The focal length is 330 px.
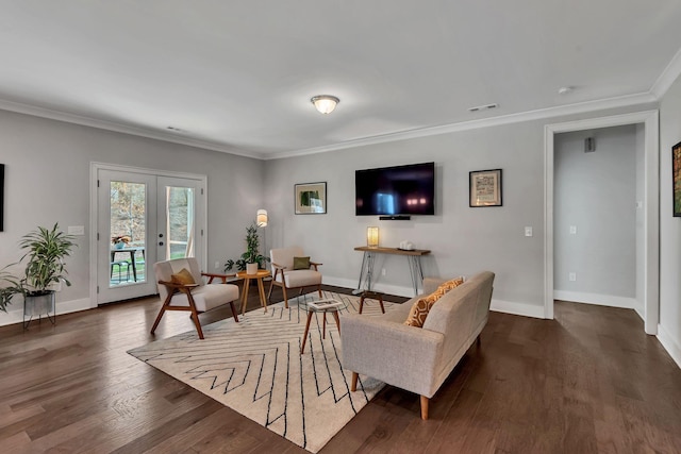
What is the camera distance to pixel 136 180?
5203 mm

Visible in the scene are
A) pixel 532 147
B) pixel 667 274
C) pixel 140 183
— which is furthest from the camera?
pixel 140 183

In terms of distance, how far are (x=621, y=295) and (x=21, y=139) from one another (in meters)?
8.28

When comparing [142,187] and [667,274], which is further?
[142,187]

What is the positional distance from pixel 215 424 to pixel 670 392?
128 inches

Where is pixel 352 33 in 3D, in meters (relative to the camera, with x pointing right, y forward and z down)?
(0.09, 2.43, -1.41)

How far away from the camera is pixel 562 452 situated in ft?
6.09

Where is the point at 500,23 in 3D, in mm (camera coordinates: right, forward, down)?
(1113, 2322, -1412)

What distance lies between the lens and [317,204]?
254 inches

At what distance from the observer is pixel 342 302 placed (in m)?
4.98

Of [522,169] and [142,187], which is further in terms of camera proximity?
[142,187]

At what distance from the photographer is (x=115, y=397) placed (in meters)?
2.42

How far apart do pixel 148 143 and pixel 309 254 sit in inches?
132

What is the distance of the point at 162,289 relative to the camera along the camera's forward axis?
3.74 m

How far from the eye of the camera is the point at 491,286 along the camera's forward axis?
3.27 metres

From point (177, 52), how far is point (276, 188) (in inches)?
175

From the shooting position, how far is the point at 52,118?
4320 millimetres

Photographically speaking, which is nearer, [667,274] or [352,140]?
[667,274]

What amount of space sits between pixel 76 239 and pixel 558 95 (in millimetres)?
6292

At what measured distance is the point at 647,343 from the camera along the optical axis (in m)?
3.40

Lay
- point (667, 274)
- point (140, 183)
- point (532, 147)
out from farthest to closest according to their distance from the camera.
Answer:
point (140, 183) → point (532, 147) → point (667, 274)

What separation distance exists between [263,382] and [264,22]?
265cm

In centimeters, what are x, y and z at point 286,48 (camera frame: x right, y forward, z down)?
(-42, 264, -141)
